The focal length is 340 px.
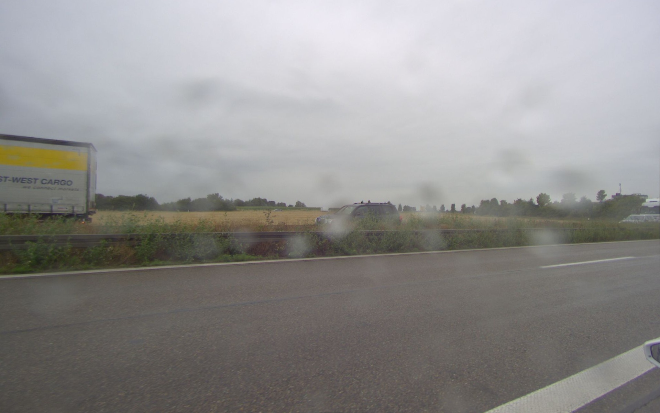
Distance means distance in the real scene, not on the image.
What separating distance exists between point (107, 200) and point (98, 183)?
739 mm

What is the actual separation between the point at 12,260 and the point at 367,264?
7.90 m

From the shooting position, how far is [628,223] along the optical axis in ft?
74.3

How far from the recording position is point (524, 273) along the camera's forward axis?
809 cm

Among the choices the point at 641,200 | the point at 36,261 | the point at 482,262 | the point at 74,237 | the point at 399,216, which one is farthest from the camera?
the point at 641,200

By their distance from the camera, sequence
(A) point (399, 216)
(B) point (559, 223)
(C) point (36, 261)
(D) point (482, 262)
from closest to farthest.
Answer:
(C) point (36, 261) < (D) point (482, 262) < (A) point (399, 216) < (B) point (559, 223)

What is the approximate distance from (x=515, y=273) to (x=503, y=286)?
1.62m

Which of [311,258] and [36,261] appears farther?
[311,258]

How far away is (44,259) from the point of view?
300 inches

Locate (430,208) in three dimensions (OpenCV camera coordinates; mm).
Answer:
(4415, -6, 15245)

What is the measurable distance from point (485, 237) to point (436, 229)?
108 inches

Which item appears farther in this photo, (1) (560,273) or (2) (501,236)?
(2) (501,236)

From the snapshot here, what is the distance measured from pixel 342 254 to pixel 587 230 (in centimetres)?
1688

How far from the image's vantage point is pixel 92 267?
7.65 m

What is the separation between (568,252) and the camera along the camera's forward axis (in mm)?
12566

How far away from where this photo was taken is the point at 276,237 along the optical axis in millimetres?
10506

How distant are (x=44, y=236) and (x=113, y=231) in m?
1.32

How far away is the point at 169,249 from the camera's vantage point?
945 cm

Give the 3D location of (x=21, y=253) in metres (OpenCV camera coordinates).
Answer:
(-6.78, 0.92, 7.38)

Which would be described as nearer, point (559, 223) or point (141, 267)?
point (141, 267)

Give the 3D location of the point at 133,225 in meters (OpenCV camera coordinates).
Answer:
(-5.34, 0.42, 9.10)

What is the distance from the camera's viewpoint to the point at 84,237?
8.11 meters

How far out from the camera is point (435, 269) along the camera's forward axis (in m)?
8.31
